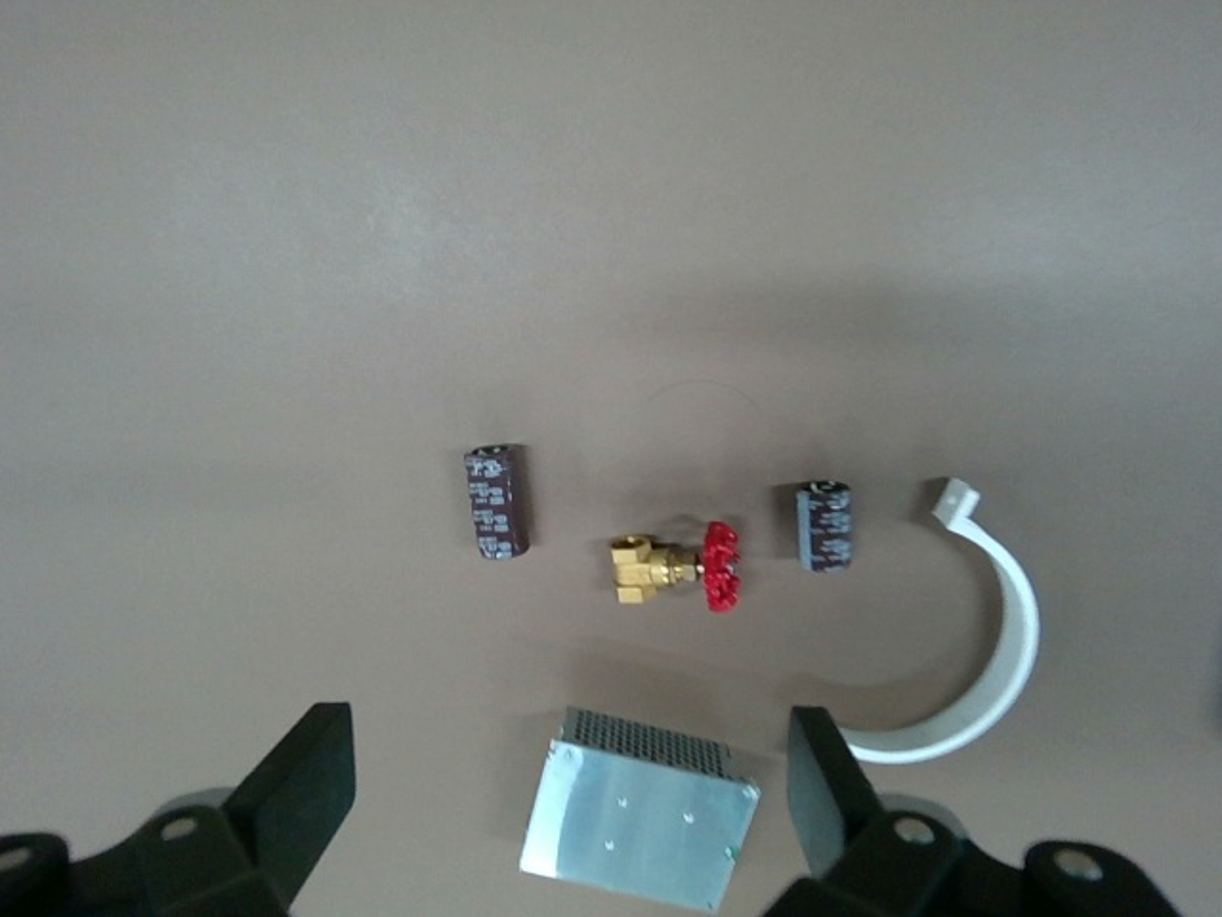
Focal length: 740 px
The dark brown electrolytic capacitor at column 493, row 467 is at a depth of forty-one centimetres.
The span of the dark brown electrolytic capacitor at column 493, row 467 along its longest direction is six centimetres.
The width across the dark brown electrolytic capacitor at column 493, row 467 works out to three centimetres.
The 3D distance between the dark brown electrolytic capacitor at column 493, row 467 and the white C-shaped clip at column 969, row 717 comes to thirty-three centimetres.
